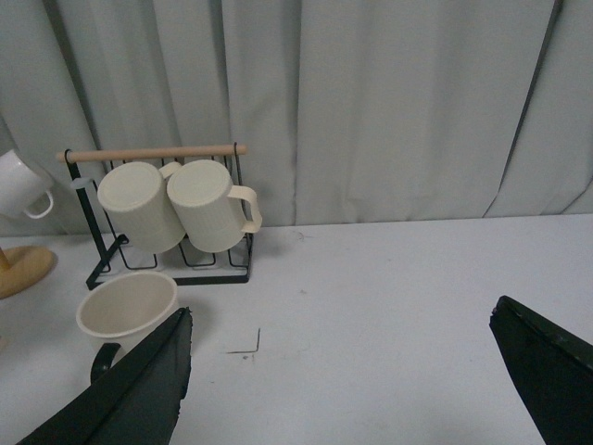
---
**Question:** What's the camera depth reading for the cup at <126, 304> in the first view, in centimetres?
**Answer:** Its depth is about 40 cm.

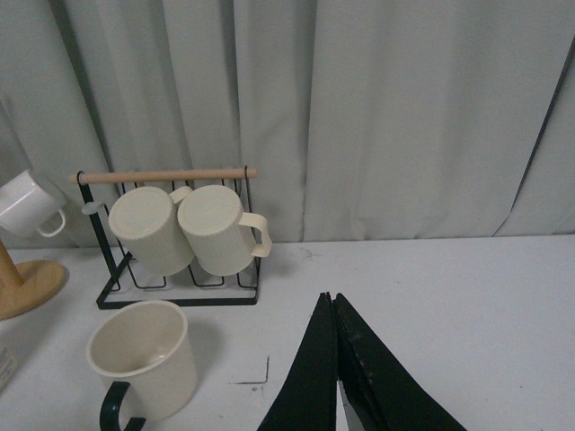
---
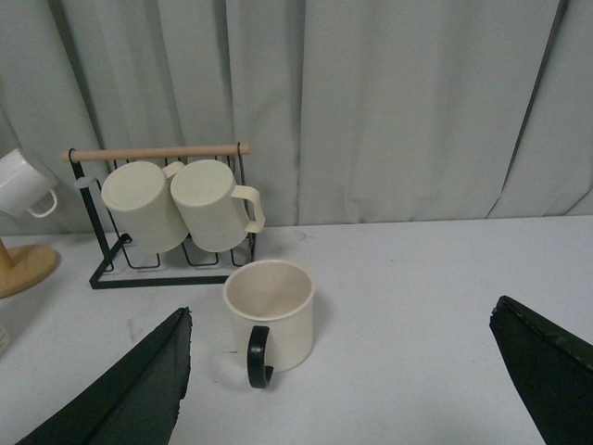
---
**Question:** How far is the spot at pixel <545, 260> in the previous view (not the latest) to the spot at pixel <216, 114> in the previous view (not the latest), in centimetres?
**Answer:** Somewhere around 55 cm.

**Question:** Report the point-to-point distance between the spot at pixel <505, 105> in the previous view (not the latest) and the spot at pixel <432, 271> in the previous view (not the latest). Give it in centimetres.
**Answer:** The distance is about 25 cm.

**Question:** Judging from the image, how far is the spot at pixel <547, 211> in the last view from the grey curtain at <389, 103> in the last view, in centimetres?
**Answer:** Estimated: 36 cm.

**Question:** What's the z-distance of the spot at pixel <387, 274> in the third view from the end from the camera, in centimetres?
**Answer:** About 52 cm from the camera.

